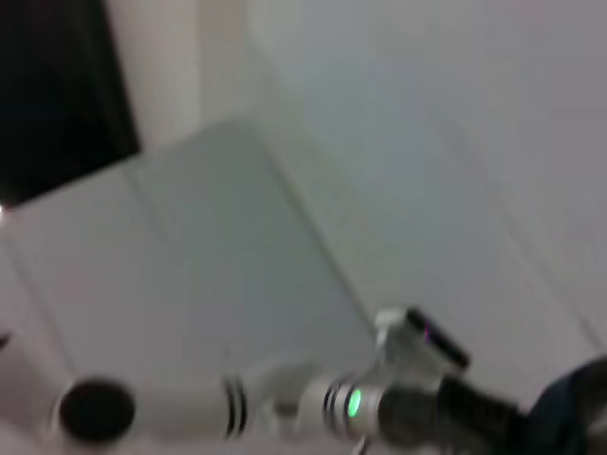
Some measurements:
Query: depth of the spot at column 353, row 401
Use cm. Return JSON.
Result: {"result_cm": 50.9}
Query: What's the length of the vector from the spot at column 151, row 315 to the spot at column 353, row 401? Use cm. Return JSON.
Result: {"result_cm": 109.3}
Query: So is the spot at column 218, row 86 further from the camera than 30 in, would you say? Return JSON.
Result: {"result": true}
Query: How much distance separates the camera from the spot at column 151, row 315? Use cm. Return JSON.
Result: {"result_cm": 150.2}
